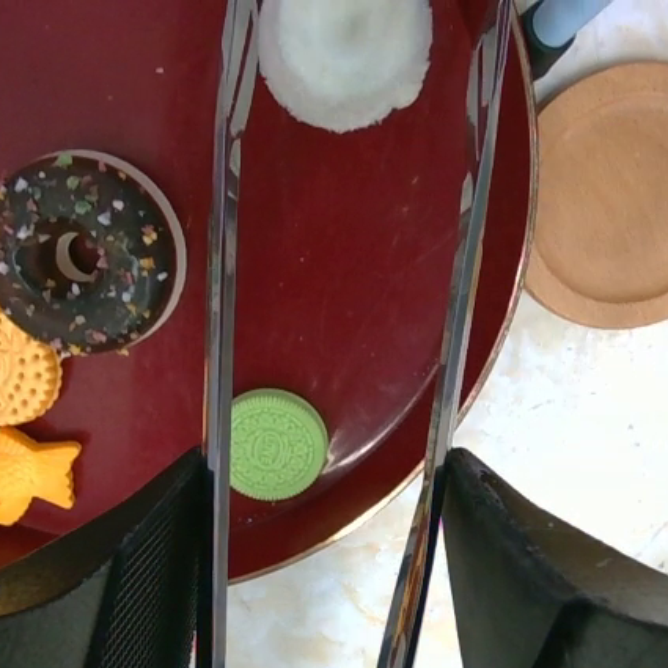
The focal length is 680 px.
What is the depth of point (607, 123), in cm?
22.7
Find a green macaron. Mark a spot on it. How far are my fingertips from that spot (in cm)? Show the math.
Where the fingertips would meet: at (327, 465), depth ≈ 14.9 cm
Green macaron: at (280, 440), depth ≈ 25.9 cm
Ahead = object depth - fingertip depth = 25.9 - 14.9 = 11.0 cm
Right of the fingertips ≈ -1.8 cm
Down from the fingertips ≈ 0.5 cm
Straight-line distance = √(ahead² + right² + down²) = √(11.0² + (-1.8)² + 0.5²) = 11.2 cm
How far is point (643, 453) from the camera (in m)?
0.27
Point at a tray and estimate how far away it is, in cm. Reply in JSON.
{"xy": [8, 79], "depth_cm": 23.5}
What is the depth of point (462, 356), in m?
0.24
